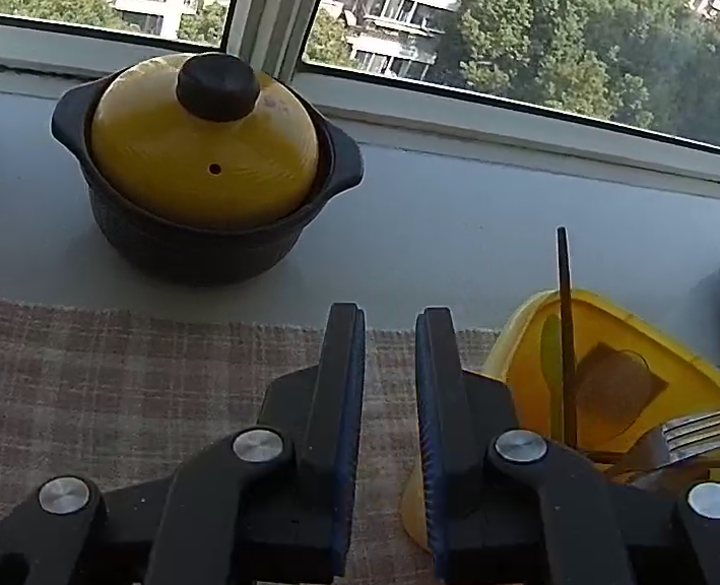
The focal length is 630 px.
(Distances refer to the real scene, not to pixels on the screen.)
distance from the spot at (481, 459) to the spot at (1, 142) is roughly 44.9 centimetres
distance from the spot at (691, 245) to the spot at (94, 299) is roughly 58.0 centimetres
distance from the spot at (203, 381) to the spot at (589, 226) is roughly 39.5 centimetres
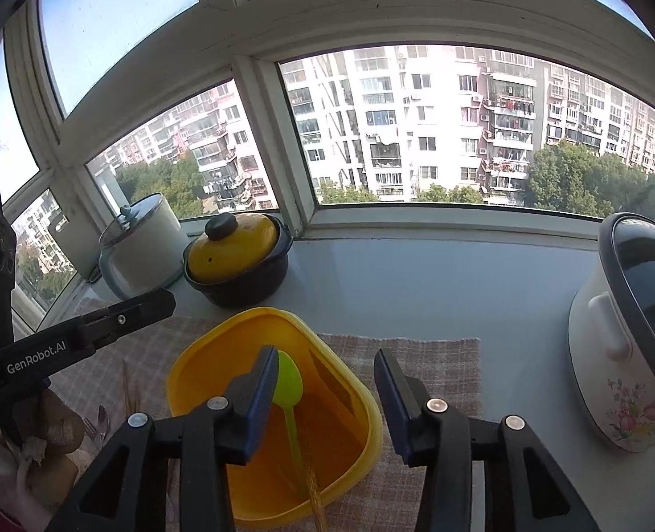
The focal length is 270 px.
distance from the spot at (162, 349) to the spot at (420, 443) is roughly 42.7 centimetres
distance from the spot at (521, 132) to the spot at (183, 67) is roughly 53.6 centimetres
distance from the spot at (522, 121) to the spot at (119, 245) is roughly 70.3 centimetres
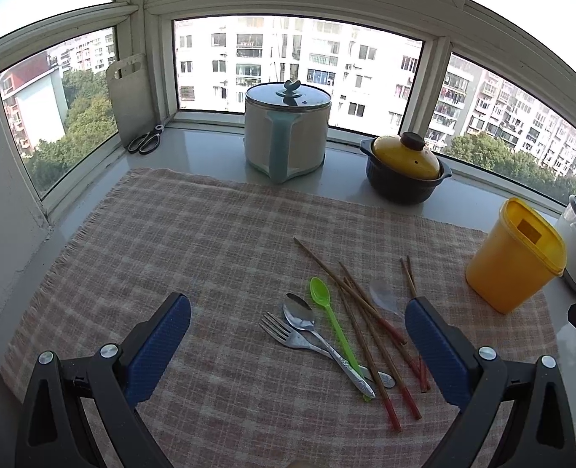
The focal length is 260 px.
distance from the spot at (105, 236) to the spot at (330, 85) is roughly 58.3 centimetres
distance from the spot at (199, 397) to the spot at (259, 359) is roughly 8.4 centimetres
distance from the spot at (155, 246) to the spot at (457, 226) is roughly 55.2 centimetres
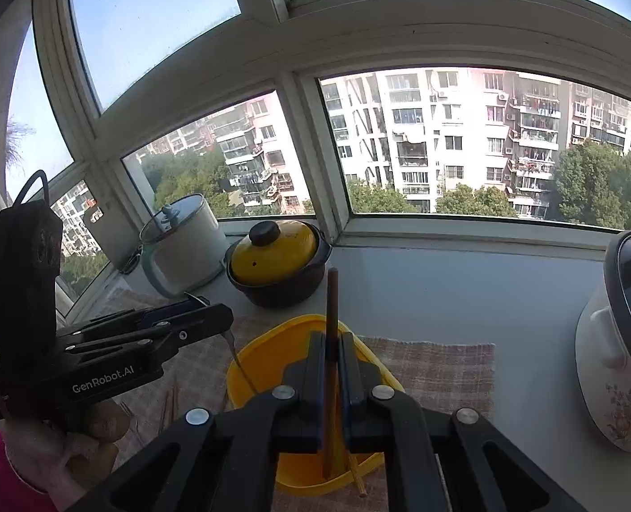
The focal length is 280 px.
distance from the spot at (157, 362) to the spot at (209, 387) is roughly 30.7 centimetres
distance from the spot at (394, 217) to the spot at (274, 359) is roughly 37.6 centimetres
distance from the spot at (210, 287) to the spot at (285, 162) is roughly 30.0 centimetres
